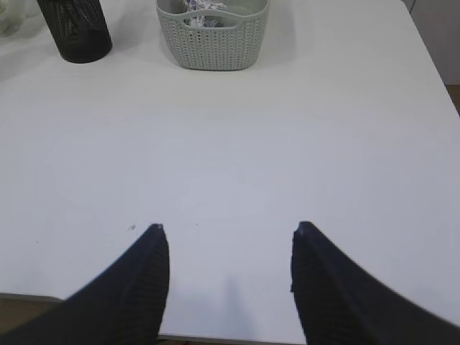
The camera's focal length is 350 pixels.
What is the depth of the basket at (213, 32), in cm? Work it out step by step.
Physical span ≈ 13.7 cm
Edges: (163, 35), (264, 35)
Apparent span = 264 − 163 = 101 px
Depth = focal length × physical span / apparent span = 350 × 13.7 / 101 = 47.5 cm
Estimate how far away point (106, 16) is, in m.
0.611
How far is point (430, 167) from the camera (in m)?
0.408
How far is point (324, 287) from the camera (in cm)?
8.7
